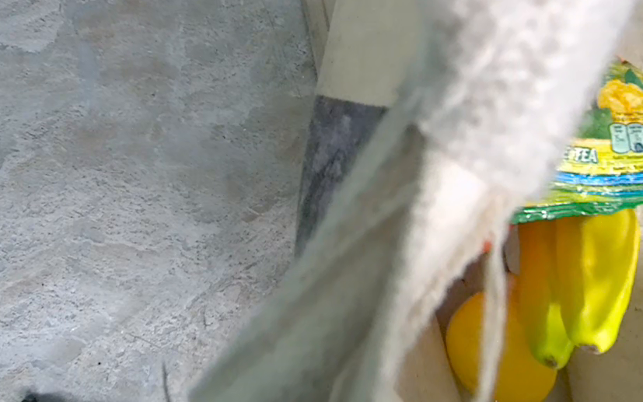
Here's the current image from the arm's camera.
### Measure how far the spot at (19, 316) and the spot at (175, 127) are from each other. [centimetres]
11.6 cm or so.

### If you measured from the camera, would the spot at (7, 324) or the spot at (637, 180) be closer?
The spot at (637, 180), by the look of it.

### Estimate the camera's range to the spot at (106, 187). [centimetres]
Around 28.4 cm.

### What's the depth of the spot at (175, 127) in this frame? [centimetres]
29.6 cm, roughly.

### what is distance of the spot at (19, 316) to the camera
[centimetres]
Its depth is about 26.9 cm.

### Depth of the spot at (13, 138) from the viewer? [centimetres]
Maybe 27.8 cm.

